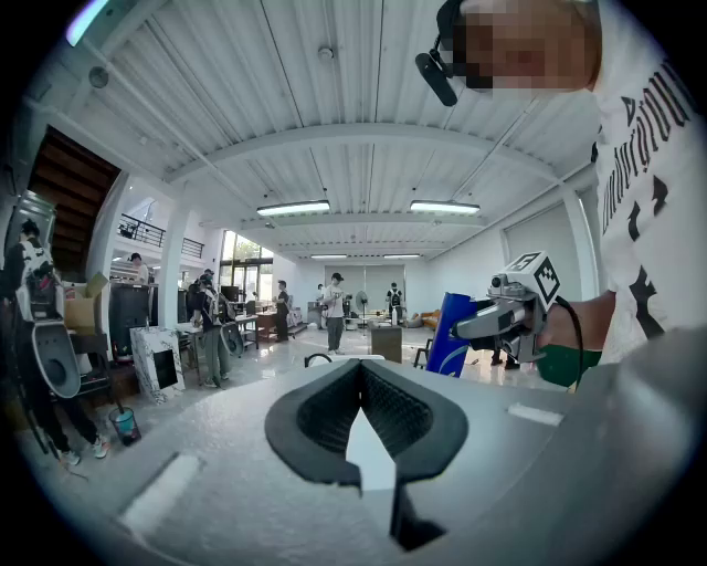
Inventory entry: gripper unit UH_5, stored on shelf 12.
Question: delta depth the spot at (254, 355) vs the point seen at (446, 321)?
Answer: roughly 2.79 m

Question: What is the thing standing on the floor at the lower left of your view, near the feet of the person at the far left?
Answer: It is a small bucket-like bin.

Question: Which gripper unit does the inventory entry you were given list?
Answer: The entry lists gripper unit UH_5.

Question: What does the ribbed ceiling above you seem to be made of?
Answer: White-painted corrugated metal

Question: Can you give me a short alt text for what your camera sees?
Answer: Fisheye view of people working in a bright workshop

